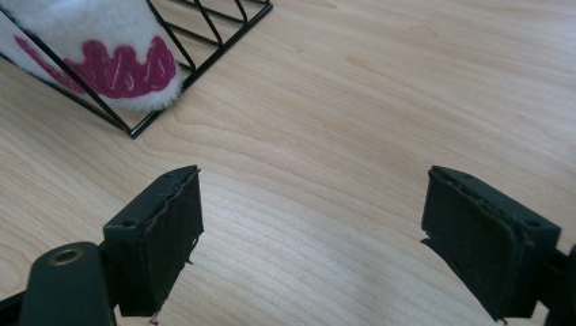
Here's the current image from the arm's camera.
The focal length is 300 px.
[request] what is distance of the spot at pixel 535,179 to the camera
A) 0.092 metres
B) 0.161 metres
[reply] B
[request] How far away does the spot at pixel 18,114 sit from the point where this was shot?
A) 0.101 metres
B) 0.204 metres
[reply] B
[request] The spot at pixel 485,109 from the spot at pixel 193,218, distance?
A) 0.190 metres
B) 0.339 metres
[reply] A
